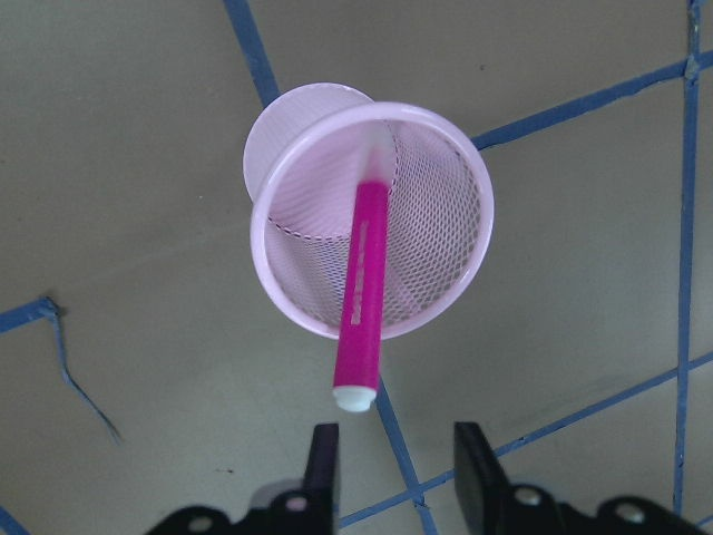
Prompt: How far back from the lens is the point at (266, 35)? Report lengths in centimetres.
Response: 23.6 cm

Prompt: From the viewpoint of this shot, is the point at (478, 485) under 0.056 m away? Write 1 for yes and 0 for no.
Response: 0

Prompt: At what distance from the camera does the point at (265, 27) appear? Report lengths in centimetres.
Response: 23.5 cm

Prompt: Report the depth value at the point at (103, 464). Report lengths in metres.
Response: 0.310 m

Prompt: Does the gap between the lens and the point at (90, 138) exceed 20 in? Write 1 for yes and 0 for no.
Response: 0

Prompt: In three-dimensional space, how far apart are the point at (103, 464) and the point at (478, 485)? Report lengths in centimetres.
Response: 26.9 cm

